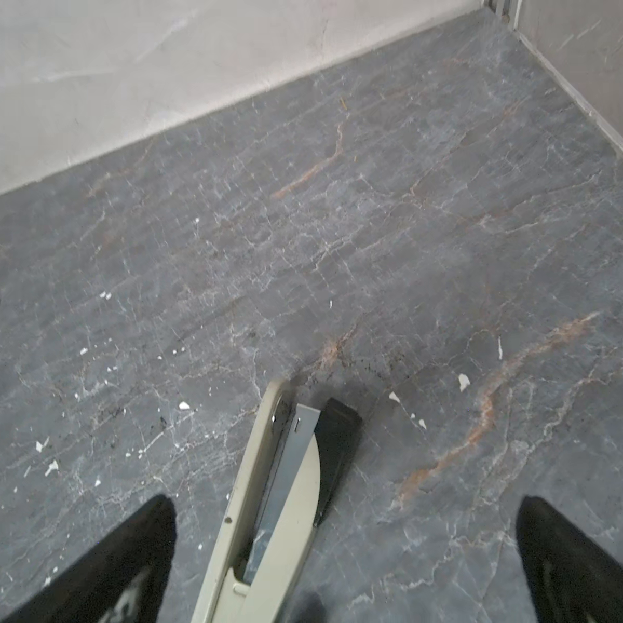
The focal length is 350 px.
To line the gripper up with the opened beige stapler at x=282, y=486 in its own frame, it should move 36 millimeters left and 88 millimeters down.
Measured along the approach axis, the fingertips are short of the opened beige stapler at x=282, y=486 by 77 millimeters.
